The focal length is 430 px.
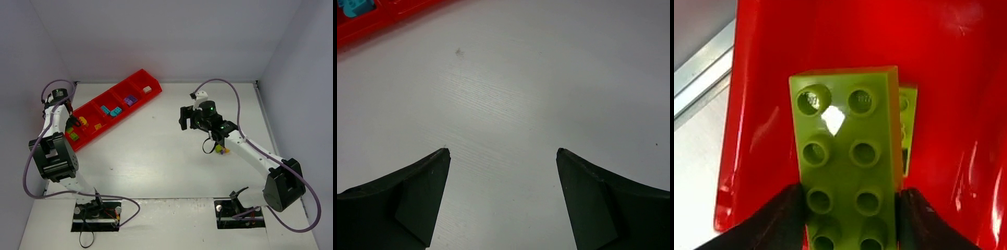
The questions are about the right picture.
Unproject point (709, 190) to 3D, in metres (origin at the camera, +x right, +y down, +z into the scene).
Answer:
(-0.083, 0.042, 0.274)

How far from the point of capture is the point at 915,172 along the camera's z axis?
24.3 cm

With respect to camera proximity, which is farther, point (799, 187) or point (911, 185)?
point (911, 185)

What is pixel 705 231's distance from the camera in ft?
0.922

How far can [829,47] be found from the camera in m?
0.237

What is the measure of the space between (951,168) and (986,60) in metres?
0.062

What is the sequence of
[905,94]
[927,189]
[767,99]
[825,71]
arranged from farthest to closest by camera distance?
[927,189] → [905,94] → [767,99] → [825,71]

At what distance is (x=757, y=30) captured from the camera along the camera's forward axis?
0.554 feet

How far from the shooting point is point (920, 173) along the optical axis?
24.2 cm

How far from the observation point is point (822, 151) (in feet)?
0.452

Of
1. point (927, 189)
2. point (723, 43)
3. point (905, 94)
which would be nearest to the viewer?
point (905, 94)

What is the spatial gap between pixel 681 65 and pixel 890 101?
0.642 feet

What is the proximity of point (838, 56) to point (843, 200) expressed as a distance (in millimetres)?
117

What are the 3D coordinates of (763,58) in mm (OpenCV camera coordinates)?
(-31, -27, 177)

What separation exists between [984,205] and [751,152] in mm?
101

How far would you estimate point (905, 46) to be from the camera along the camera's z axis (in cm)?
23.0

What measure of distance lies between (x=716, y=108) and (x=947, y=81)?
0.137 m

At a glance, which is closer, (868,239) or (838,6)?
(868,239)

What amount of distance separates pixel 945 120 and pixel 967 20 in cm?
5.4

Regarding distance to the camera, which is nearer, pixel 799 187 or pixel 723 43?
pixel 799 187

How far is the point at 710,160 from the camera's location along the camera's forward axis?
269mm

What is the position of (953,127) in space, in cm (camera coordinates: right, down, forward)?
(6.3, 0.1, 23.2)

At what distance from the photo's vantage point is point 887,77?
0.413 feet
